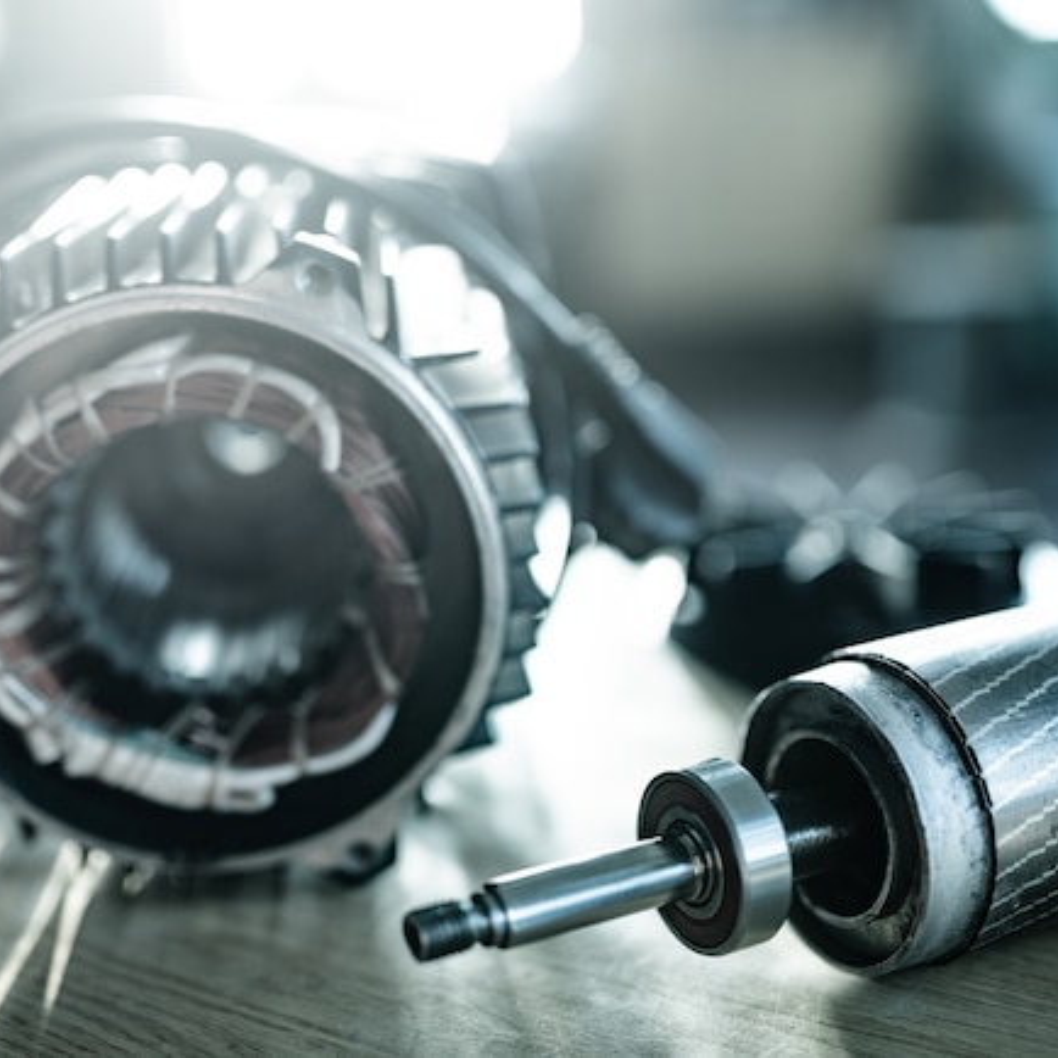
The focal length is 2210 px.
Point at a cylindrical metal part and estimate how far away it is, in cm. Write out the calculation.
Pixel: (557, 898)
Edge pixels: (405, 939), (700, 859)
Size in pixels = √((700 - 405)² + (939 - 859)²) = 306 px
Actual size ≈ 5.4 cm
Depth = focal length × actual size / size in pixels = 2210 × 5.4 / 306 = 39.0 cm
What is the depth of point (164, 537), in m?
0.55
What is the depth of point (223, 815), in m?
0.47
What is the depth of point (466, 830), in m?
0.52
